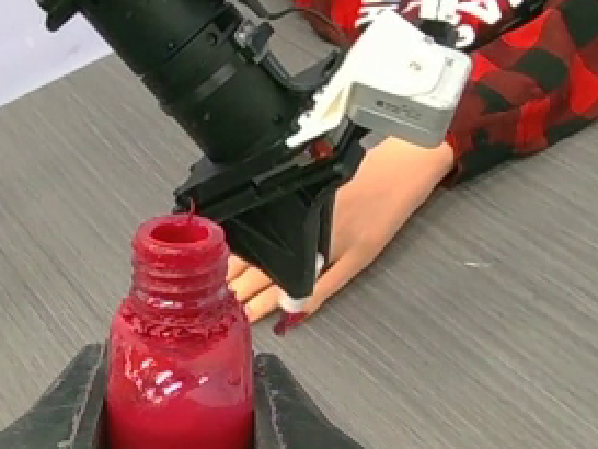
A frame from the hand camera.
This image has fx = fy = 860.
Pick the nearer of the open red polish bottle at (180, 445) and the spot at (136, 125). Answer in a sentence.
Of the open red polish bottle at (180, 445) and the spot at (136, 125), the one in front from the camera's view is the open red polish bottle at (180, 445).
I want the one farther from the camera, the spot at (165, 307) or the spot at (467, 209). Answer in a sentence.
Comparing the spot at (165, 307) with the spot at (467, 209), the object at greater depth is the spot at (467, 209).
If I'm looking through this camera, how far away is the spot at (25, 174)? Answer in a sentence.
The estimated depth of the spot at (25, 174) from the camera is 687 mm.
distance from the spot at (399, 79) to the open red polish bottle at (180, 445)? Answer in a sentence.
A string stretched from the spot at (399, 79) to the open red polish bottle at (180, 445) would measure 269 mm.
